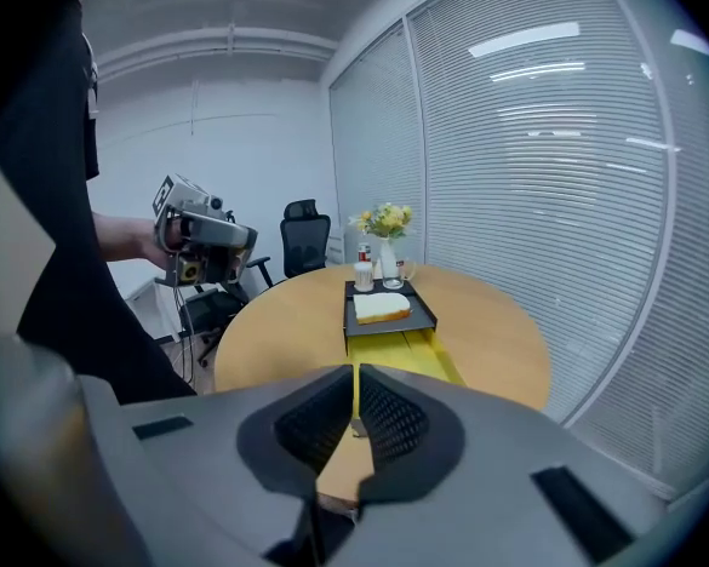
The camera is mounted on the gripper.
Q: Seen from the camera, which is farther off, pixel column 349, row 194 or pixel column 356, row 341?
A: Pixel column 349, row 194.
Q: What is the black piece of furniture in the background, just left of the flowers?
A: It is an office chair.
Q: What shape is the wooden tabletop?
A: The tabletop is rounded.
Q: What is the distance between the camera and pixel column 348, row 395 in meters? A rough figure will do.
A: 0.10 m.
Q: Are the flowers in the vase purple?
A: No, they're mostly yellow.
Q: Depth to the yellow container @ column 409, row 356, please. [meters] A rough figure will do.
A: 0.38 m.
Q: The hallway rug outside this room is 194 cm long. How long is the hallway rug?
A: 194 cm
